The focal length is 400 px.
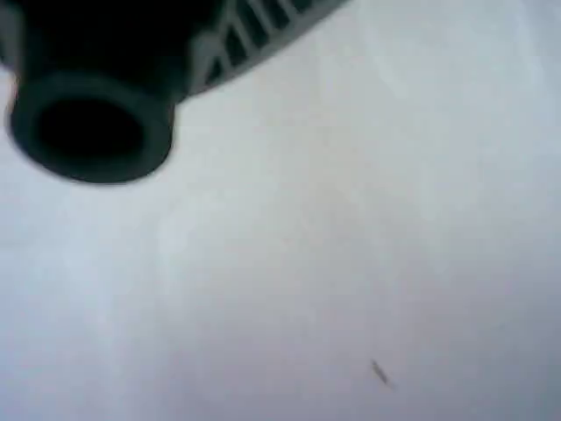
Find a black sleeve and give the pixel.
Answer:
(88,127)

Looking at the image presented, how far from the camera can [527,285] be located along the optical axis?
0.683 ft

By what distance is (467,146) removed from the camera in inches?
7.53

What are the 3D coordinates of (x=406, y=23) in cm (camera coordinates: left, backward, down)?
(-5.9, -17.9, -8.1)

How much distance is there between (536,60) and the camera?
177 mm

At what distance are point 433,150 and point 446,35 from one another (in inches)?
2.03

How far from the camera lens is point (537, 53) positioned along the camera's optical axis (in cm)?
17.6

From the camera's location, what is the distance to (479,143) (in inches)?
7.49

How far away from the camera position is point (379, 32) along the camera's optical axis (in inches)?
7.16

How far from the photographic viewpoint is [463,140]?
0.191 m

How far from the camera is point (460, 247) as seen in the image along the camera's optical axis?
8.14 inches

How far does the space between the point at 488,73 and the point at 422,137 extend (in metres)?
0.039

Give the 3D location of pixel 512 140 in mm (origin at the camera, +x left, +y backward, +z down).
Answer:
(-111, -188, -30)

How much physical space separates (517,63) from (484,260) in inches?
3.79

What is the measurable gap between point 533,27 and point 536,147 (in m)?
0.054
